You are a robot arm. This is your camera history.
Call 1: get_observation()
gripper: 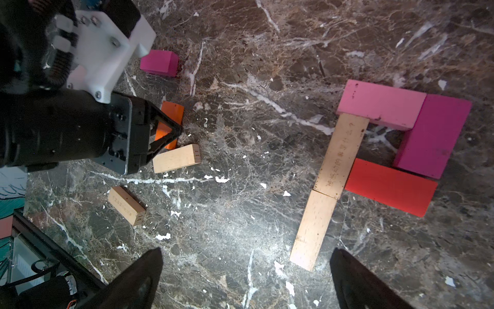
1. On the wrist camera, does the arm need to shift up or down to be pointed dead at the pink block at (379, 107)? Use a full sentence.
In my own camera frame, to point at the pink block at (379, 107) I have to go up.
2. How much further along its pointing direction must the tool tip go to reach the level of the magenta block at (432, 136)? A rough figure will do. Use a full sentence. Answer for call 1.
Moving straight along its axis, the tool tip reaches the level of the magenta block at (432, 136) after 72 mm.
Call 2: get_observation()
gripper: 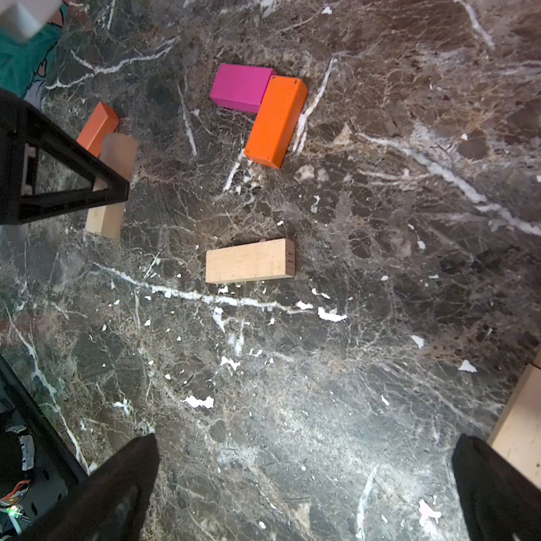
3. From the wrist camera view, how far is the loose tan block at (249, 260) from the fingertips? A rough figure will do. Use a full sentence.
Measured from the fingertips, the loose tan block at (249, 260) is 153 mm away.
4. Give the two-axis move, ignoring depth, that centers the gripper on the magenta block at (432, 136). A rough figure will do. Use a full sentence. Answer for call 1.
Aligning the claw with the magenta block at (432, 136) in the end effector's frame takes 152 mm to the right and 40 mm up.
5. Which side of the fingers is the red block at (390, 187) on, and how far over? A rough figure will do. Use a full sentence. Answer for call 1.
The side offset from the fingertips to the red block at (390, 187) works out to 126 mm to the right.
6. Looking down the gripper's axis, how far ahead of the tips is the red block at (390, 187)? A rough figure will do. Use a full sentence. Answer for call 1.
Moving straight along its axis, the tool tip reaches the level of the red block at (390, 187) after 63 mm.
